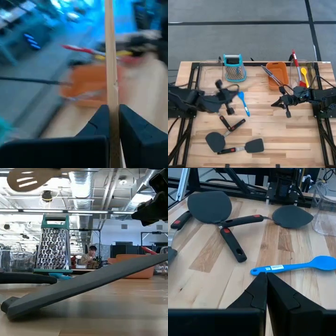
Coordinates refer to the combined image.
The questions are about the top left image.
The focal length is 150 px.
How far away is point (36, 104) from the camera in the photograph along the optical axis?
2.17m

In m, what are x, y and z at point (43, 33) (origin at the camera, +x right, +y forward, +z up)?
(-0.911, 3.601, 1.171)

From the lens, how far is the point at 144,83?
50.0 centimetres

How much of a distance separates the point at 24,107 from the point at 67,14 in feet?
8.82

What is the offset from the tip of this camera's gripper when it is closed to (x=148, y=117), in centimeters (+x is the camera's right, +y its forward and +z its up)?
(15.6, 29.6, -7.5)

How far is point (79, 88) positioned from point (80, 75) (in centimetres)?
5.4

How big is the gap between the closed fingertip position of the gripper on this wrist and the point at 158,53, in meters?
0.27

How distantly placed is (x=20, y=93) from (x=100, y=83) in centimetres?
224.8

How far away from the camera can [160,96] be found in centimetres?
43.6

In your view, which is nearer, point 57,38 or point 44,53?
point 44,53

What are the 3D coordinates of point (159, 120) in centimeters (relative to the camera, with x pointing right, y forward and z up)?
(20.3, 38.4, -9.8)

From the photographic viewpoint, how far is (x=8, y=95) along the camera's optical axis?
8.720 ft

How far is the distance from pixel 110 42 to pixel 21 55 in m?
4.09

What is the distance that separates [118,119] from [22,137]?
0.28 meters

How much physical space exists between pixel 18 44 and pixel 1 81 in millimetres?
1035

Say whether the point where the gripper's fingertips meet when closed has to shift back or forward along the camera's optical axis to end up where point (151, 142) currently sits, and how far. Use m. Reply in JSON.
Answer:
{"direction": "back", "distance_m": 0.054}

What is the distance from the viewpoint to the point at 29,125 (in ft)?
6.28

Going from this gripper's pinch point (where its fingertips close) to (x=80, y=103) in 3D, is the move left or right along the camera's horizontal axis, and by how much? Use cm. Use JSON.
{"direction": "left", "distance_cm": 3.2}

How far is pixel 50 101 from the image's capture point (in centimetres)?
209.2

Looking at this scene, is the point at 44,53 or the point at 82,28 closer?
the point at 44,53

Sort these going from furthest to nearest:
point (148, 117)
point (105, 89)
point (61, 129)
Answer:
1. point (105, 89)
2. point (61, 129)
3. point (148, 117)

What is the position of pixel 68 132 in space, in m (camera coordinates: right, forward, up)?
(-0.046, 0.483, -0.152)

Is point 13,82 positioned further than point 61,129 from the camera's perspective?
Yes

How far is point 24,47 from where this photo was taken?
3.82m

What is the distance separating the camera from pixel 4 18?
10.506 ft

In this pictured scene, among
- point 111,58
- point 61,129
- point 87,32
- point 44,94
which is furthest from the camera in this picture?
point 87,32

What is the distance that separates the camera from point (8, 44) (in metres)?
3.42
